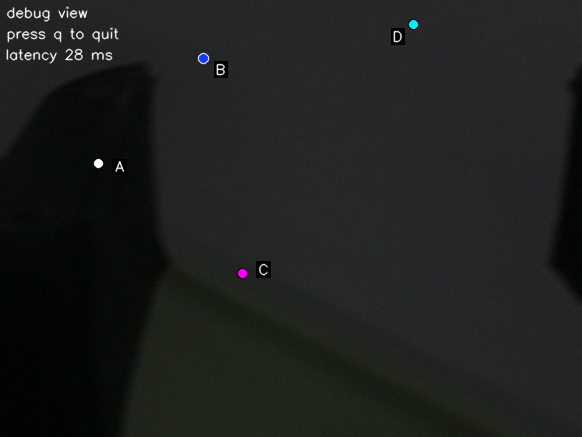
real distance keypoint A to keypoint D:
19.8 centimetres
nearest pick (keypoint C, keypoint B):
Keypoint C
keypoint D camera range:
27.3 centimetres
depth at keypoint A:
9.0 centimetres
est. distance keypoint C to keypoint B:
8.7 centimetres
